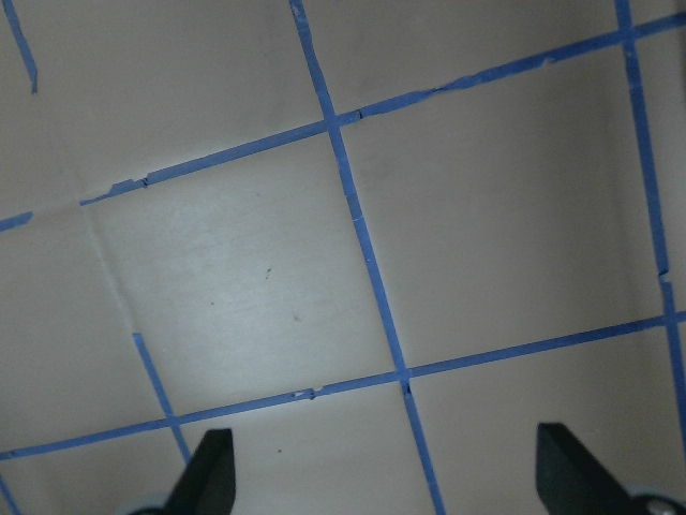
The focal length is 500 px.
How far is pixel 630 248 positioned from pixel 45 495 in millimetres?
667

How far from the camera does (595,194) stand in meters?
0.414

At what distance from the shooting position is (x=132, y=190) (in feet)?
1.511

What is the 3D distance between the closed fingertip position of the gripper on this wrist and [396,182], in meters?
0.299

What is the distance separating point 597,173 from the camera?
409 millimetres

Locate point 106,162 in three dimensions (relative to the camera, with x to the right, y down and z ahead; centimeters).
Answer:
(-21.9, -8.7, 45.7)

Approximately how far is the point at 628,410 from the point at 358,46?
0.405 m

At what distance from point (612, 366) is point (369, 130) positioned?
30.4 centimetres

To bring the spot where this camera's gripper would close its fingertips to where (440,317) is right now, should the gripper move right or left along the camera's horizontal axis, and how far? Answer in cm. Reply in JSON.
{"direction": "right", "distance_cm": 7.5}

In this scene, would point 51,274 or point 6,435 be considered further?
point 6,435

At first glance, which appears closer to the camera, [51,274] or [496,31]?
[496,31]

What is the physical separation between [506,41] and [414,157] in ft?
0.373

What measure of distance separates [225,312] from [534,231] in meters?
0.293

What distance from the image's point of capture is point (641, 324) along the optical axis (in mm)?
437

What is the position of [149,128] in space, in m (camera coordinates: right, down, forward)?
(-0.174, -0.115, 0.444)

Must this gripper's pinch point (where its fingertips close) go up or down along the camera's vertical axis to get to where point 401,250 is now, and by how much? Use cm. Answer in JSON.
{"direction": "up", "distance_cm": 6.4}

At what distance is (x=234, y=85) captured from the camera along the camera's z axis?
42.6cm

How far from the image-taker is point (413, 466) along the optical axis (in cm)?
50.2

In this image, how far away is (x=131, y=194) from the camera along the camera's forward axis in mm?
462

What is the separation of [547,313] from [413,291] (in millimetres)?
120

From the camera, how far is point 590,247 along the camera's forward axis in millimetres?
426

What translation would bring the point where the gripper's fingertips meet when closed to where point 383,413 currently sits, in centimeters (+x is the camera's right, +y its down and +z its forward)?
(2.6, 9.6, 33.0)

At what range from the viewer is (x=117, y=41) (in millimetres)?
427

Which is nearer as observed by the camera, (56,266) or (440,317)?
(440,317)

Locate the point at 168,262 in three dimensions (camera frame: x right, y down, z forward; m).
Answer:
(-0.168, 0.005, 0.475)

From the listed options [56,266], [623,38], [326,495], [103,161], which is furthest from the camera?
[326,495]

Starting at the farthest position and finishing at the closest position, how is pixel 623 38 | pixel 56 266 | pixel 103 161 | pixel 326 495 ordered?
pixel 326 495 → pixel 56 266 → pixel 103 161 → pixel 623 38
